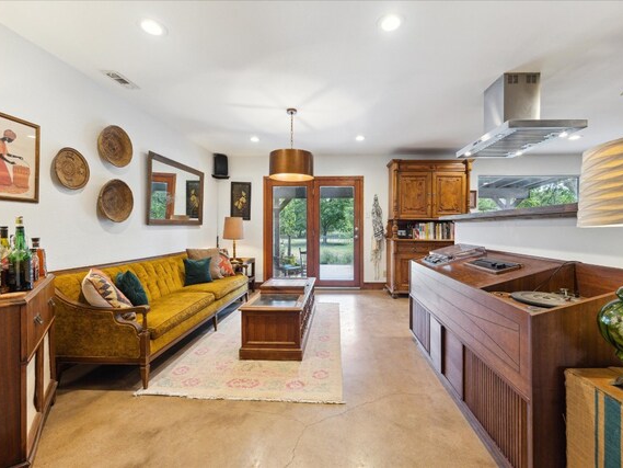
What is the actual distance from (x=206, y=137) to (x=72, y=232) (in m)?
2.52

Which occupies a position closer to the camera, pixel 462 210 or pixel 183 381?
pixel 183 381

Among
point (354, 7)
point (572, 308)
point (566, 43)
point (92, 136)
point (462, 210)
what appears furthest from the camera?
point (462, 210)

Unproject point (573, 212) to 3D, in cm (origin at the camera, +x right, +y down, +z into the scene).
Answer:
(135, -11, 144)

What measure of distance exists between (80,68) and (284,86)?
1.81 m

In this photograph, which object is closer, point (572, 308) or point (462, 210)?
point (572, 308)

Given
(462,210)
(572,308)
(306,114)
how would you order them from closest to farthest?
(572,308)
(306,114)
(462,210)

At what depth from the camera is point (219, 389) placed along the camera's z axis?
220 centimetres

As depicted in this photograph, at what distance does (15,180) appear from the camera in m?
2.16

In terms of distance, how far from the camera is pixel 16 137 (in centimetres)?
216

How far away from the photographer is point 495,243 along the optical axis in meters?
2.41

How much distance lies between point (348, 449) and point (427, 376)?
41.6 inches

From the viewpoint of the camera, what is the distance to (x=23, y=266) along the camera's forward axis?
1655mm

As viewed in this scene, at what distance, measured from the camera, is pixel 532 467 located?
3.75ft

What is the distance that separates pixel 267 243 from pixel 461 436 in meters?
4.55

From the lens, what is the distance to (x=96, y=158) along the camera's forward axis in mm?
2926

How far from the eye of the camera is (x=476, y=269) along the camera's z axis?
2006 millimetres

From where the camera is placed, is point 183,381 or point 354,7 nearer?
point 354,7

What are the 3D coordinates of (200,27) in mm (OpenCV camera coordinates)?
(-777, -1458, 2066)

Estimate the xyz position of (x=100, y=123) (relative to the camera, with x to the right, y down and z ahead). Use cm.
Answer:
(-210, -110, 295)

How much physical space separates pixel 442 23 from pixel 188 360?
339 centimetres

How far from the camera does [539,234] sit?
1.84 metres

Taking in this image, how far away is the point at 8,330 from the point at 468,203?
18.4 ft
